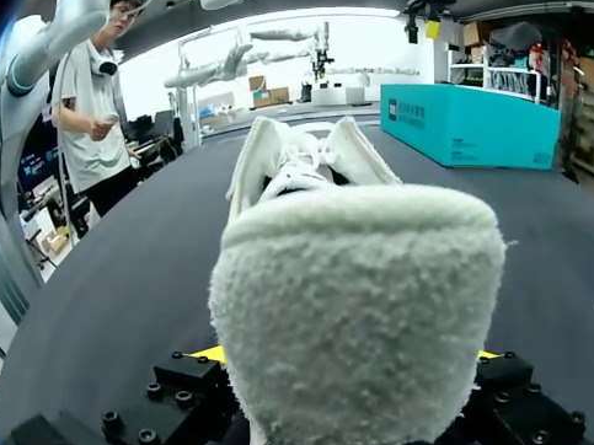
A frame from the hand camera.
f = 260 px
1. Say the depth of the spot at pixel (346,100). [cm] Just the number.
181
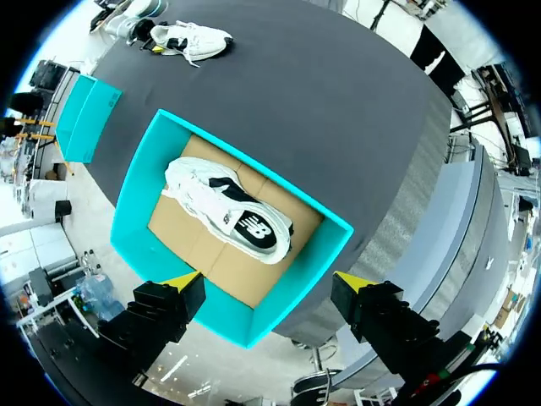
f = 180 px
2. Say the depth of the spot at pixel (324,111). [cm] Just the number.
35
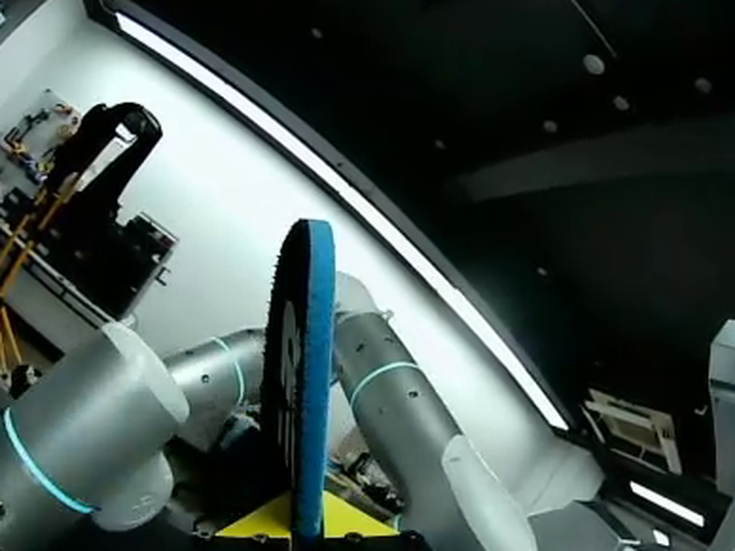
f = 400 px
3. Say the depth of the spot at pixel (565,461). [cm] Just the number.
429
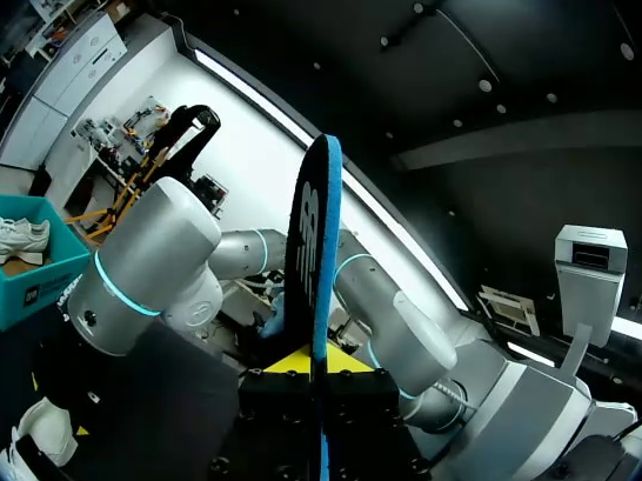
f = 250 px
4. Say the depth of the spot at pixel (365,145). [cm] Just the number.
304
